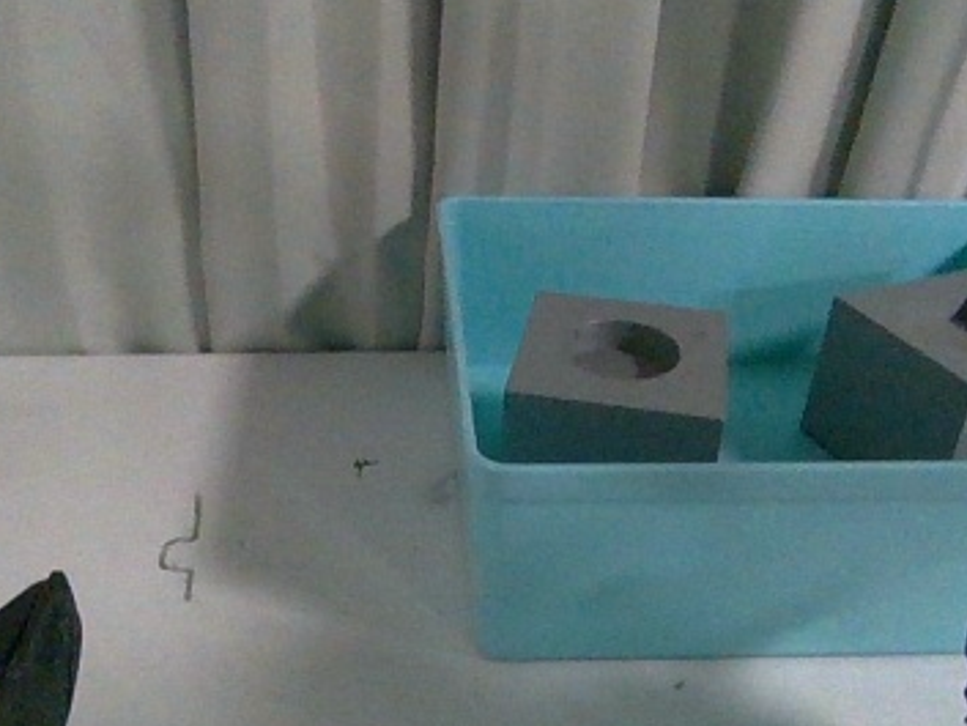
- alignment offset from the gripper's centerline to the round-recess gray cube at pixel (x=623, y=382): right 8 centimetres, down 16 centimetres
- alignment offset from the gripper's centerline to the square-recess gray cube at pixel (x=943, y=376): right 23 centimetres, down 17 centimetres
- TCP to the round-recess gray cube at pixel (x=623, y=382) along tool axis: 30 centimetres
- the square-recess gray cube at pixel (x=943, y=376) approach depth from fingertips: 33 centimetres
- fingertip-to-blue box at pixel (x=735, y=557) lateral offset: right 11 centimetres
